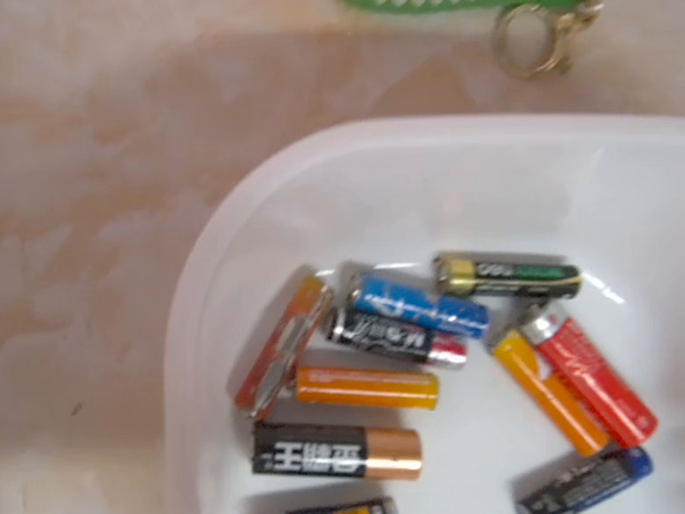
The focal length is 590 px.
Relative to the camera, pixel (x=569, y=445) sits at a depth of 19.4 cm.
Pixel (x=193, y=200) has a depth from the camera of 18.3 cm.
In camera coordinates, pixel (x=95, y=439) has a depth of 16.0 cm.
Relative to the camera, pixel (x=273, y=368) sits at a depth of 17.3 cm.
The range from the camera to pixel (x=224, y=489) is 16.5 cm.
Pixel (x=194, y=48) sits 19.4 cm from the camera.
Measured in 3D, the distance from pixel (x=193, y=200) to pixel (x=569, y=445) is 13.8 cm.
